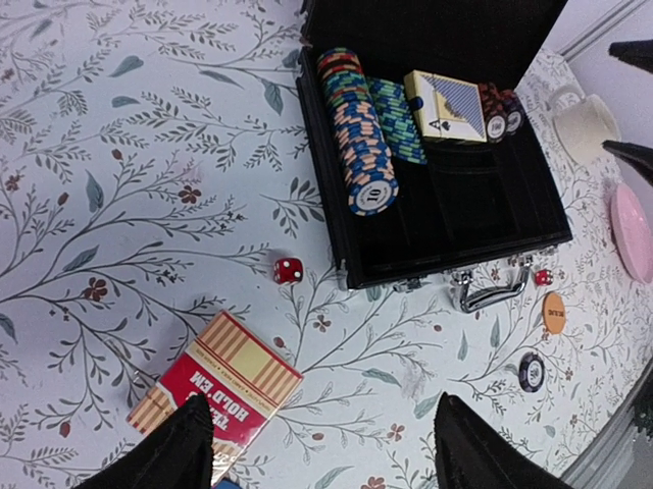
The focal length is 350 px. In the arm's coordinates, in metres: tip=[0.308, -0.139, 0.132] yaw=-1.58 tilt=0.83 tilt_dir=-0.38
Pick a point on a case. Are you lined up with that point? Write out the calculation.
Case: pixel (484, 203)
Spot straight below the gripper: (255, 381)
Gap right in the picture ≈ 0.218 m
Gap up in the picture ≈ 0.155 m
Picture right, in the arm's axes = (cos(yaw), sin(yaw)) = (cos(-1.58), sin(-1.58)) = (-0.009, -1.000)
Picture up, in the arm's axes = (-sin(yaw), cos(yaw)) = (1.000, -0.009)
Move = gap right · picture right + gap up · picture up = 0.218 · (-0.009, -1.000) + 0.155 · (1.000, -0.009) = (0.153, -0.219) m
Goal = tip + move = (0.308, -0.139) + (0.153, -0.219) = (0.461, -0.358) m
Distance to move = √(0.153² + (-0.219)²) = 0.267 m
Lined up (within 0.02 m)? 0.267 ≥ 0.02, so no
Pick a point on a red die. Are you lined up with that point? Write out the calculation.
Red die: pixel (289, 269)
Spot straight below the gripper: (255, 381)
Gap right in the picture ≈ 0.020 m
Gap up in the picture ≈ 0.071 m
Picture right, in the arm's axes = (cos(yaw), sin(yaw)) = (cos(-1.58), sin(-1.58)) = (-0.009, -1.000)
Picture up, in the arm's axes = (-sin(yaw), cos(yaw)) = (1.000, -0.009)
Move = gap right · picture right + gap up · picture up = 0.020 · (-0.009, -1.000) + 0.071 · (1.000, -0.009) = (0.071, -0.021) m
Goal = tip + move = (0.308, -0.139) + (0.071, -0.021) = (0.379, -0.160) m
Distance to move = √(0.071² + (-0.021)²) = 0.074 m
Lined up (within 0.02 m)? 0.074 ≥ 0.02, so no
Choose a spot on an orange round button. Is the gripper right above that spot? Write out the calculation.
Orange round button: pixel (554, 313)
Spot straight below the gripper: (255, 381)
Gap right in the picture ≈ 0.331 m
Gap up in the picture ≈ 0.044 m
Picture right, in the arm's axes = (cos(yaw), sin(yaw)) = (cos(-1.58), sin(-1.58)) = (-0.009, -1.000)
Picture up, in the arm's axes = (-sin(yaw), cos(yaw)) = (1.000, -0.009)
Move = gap right · picture right + gap up · picture up = 0.331 · (-0.009, -1.000) + 0.044 · (1.000, -0.009) = (0.041, -0.331) m
Goal = tip + move = (0.308, -0.139) + (0.041, -0.331) = (0.349, -0.470) m
Distance to move = √(0.041² + (-0.331)²) = 0.334 m
Lined up (within 0.02 m)? 0.334 ≥ 0.02, so no
